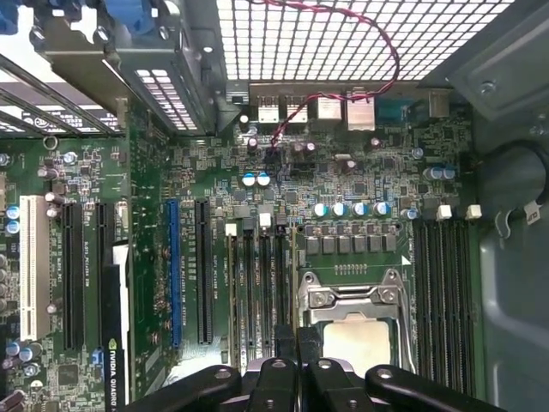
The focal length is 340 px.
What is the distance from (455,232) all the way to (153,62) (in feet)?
0.68

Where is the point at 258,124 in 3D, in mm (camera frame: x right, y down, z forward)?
(-9, -55, 215)

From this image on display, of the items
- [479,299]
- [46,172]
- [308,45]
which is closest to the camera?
[308,45]

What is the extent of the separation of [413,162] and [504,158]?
0.05 m

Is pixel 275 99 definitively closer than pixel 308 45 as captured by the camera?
No

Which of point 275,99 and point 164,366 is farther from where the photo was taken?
point 275,99

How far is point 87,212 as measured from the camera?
216mm

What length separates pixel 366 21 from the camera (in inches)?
4.65

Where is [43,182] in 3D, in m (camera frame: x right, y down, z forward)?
(-0.146, -0.018, 0.214)

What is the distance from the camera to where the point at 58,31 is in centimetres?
11.2

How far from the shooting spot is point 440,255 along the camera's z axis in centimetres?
22.8

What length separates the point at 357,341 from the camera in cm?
21.7

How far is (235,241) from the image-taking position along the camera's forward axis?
0.715 ft

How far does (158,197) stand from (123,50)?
0.284 feet

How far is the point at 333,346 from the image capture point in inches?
8.51

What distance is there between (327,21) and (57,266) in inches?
8.19

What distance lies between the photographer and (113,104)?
157 mm
